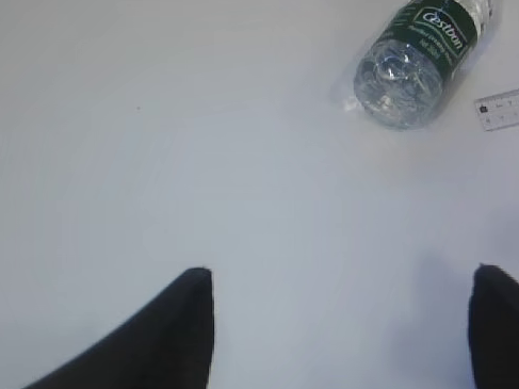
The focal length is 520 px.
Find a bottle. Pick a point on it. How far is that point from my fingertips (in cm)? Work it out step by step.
Where the fingertips would meet: pixel (341, 304), depth ≈ 12.0 cm
Bottle: pixel (405, 74), depth ≈ 35.5 cm
Forward = object depth − fingertip depth = 35.5 − 12.0 = 23.5 cm
Right of the fingertips ≈ 4.8 cm
Down from the fingertips ≈ -9.4 cm
Total distance = √(forward² + right² + down²) = √(23.5² + 4.8² + (-9.4)²) = 25.8 cm
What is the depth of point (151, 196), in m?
0.376
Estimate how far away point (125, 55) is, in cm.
44.8
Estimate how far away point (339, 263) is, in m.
0.342
